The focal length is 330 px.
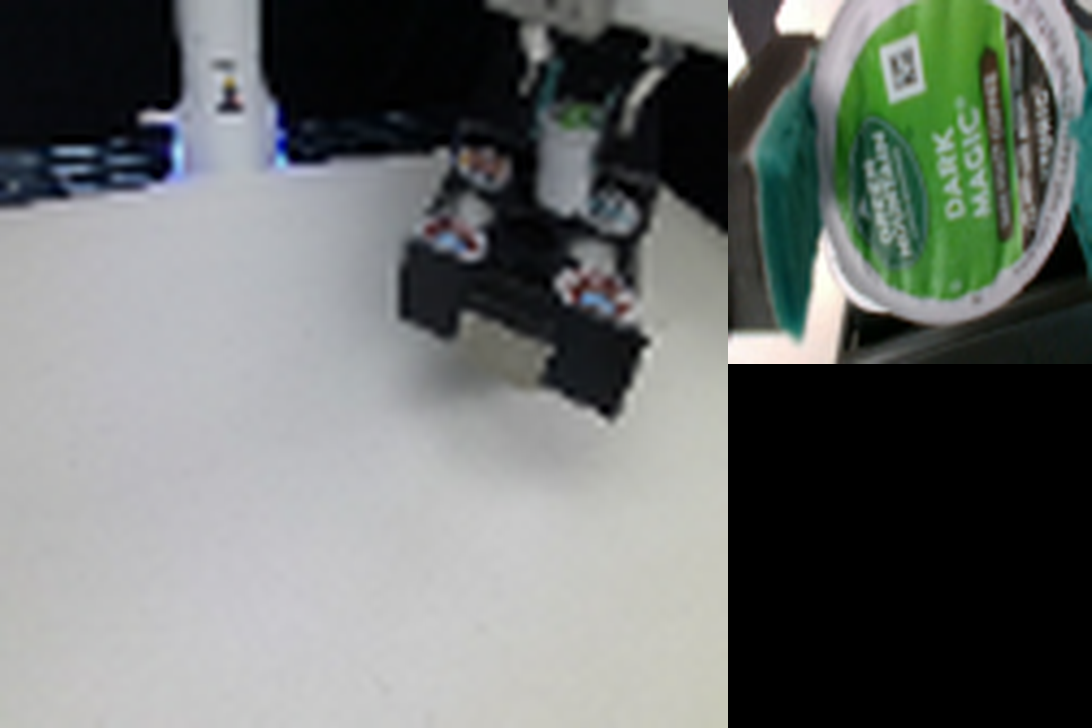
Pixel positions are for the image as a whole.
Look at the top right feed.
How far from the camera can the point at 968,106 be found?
0.304 feet

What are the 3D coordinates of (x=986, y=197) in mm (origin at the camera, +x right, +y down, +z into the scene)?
(23, 4, 99)

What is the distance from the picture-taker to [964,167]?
97mm

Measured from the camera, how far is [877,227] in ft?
0.348

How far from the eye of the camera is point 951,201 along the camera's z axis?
0.101 metres

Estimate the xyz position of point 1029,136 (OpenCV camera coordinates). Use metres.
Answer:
(0.035, -0.014, 0.094)

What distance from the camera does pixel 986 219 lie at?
3.99 inches

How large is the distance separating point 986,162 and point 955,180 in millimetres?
11

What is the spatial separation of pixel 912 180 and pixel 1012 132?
33mm

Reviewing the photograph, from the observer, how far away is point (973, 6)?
84 millimetres

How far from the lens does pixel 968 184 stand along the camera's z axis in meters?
0.099

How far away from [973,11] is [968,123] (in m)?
0.033

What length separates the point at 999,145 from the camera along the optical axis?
0.095 m

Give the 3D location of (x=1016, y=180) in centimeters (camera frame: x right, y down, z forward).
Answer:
(3.2, -0.1, 9.8)

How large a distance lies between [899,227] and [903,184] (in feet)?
0.048

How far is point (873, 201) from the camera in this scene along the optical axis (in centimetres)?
10.4
